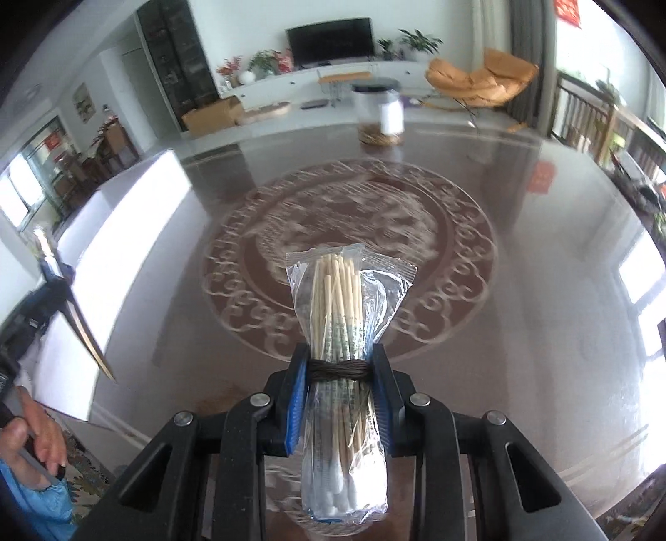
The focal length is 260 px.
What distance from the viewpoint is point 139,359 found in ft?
0.738

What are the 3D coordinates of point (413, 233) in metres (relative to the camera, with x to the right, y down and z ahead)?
(0.084, -0.057, 0.266)

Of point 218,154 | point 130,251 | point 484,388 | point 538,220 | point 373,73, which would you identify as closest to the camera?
point 484,388

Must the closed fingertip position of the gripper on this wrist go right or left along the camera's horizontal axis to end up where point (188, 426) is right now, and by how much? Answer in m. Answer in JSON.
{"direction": "left", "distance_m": 0.044}

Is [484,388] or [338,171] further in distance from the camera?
[338,171]

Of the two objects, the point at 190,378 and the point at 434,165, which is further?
the point at 434,165

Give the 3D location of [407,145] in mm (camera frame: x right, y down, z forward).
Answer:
(123, -243, 385)

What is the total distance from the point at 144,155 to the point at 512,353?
4.405 meters

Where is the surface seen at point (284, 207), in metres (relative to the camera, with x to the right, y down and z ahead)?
(-0.068, -0.103, 0.323)

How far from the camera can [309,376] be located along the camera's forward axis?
0.094 metres

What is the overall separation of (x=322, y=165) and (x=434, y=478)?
0.408 m

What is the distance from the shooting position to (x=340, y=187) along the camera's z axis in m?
0.332

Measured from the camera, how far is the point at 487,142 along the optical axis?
1.243 ft

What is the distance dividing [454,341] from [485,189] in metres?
0.234

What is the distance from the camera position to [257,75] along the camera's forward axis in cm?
204.9

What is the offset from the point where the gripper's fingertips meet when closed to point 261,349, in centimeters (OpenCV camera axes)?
(-6.7, 2.0, 8.6)

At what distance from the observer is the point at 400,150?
1.236ft

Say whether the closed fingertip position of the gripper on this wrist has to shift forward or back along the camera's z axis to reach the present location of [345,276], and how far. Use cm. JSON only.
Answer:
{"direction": "back", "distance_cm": 1.9}

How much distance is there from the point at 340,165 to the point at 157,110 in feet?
14.357

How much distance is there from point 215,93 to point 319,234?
10.637 feet

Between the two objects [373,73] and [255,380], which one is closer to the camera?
[255,380]

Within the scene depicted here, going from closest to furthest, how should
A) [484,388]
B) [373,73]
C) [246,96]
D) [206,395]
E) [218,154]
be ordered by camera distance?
[484,388]
[206,395]
[218,154]
[373,73]
[246,96]

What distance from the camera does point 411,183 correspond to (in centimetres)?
31.8

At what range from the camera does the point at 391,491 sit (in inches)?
5.32

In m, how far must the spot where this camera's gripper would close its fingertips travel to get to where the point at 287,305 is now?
0.119

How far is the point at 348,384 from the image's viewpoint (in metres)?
0.091

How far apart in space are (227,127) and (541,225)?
2.927 m
